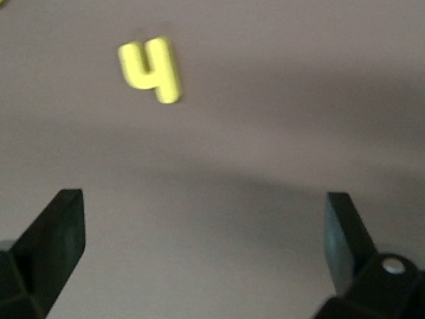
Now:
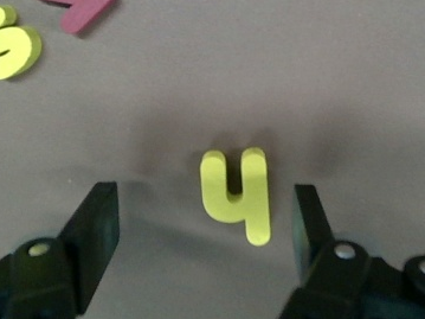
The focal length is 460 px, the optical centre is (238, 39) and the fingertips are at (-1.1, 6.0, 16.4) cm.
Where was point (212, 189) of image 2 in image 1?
[130, 66]
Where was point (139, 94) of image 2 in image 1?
[76, 8]
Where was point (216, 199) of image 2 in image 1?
[134, 74]
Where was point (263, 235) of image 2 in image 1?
[172, 95]
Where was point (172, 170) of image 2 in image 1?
[106, 58]
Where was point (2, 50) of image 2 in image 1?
out of view
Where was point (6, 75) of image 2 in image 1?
out of view
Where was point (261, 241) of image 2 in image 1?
[170, 100]
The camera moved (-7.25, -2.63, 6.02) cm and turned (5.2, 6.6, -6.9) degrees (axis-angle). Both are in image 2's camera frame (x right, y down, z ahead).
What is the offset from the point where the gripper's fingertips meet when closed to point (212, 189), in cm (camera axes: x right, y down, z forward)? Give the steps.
Same point in image 1: (130, 66)
Lens distortion: small
With the camera's turn undone = (130, 66) rotated by (-5.2, -6.6, 6.9) degrees = (66, 93)
Parallax in x = 66 - 212 = -146 px
Pixels from centre = 66 - 238 = -172 px
Depth = (focal length · move right - pixels from centre · move ahead) / parallax = (460 · (-7.25) - (-172) · 6.02) / (-146) = (-3335 - (-1035.44)) / (-146) = -2299.56 / (-146) = 15.8 cm
Right of the camera = (x - centre x) · depth / focal length = (212 - 238) · 15.8 / 460 = -0.9 cm
Down from the camera = (y - centre y) · depth / focal length = (189 - 39) · 15.8 / 460 = 5.2 cm
From the fingertips = (right, down, depth) - fingertips = (-0.9, 5.2, 15.8) - (-1.1, 6.0, 16.4) = (0.2, -0.8, -0.6) cm
If I closed now, would that point be between the fingertips? yes
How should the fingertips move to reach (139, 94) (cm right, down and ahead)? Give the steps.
Same point in image 1: (76, 8)
Lens distortion: small
With the camera's turn undone = (76, 8) rotated by (-5.2, -6.6, 6.9) degrees = (17, 26)
Parallax in x = 17 - 139 = -122 px
Pixels from centre = 17 - 238 = -221 px
Depth = (focal length · move right - pixels from centre · move ahead) / parallax = (460 · (-7.25) - (-221) · 6.02) / (-122) = (-3335 - (-1330.42)) / (-122) = -2004.58 / (-122) = 16.4 cm
Right of the camera = (x - centre x) · depth / focal length = (139 - 238) · 16.4 / 460 = -3.5 cm
Down from the camera = (y - centre y) · depth / focal length = (94 - 39) · 16.4 / 460 = 2.0 cm
From the fingertips = (right, down, depth) - fingertips = (-3.5, 2.0, 16.4) - (-1.1, 6.0, 16.4) = (-2.4, -4.0, 0.0) cm
If I closed now, would that point be between the fingertips? no
